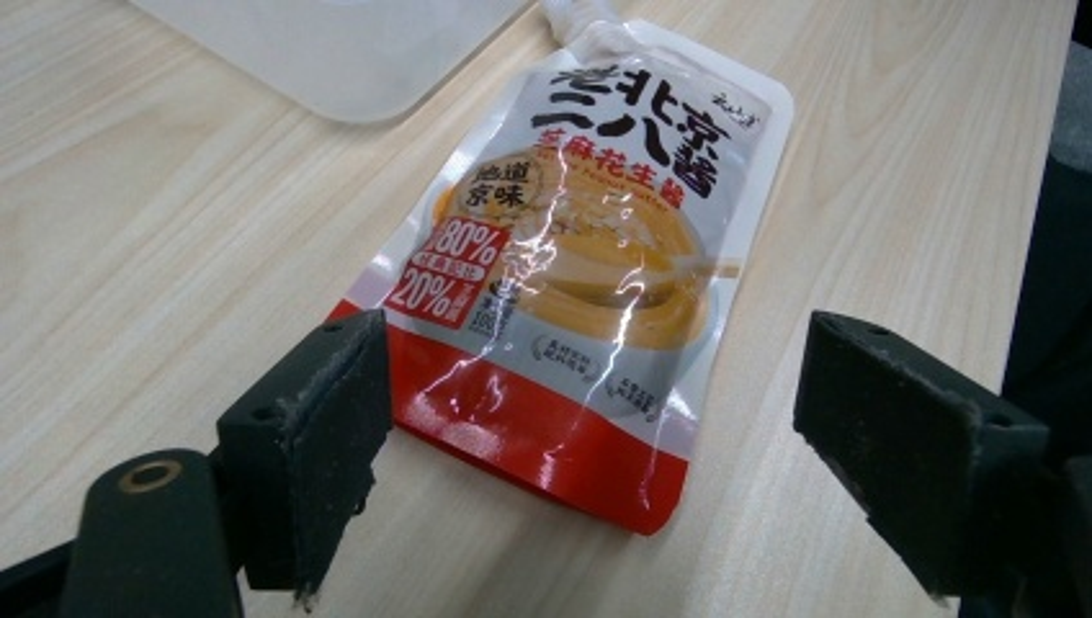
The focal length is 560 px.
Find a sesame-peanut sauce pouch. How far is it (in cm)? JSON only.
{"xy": [552, 279], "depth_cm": 13.8}
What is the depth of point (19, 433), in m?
0.124
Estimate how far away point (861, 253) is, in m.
0.177
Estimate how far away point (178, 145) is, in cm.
16.4
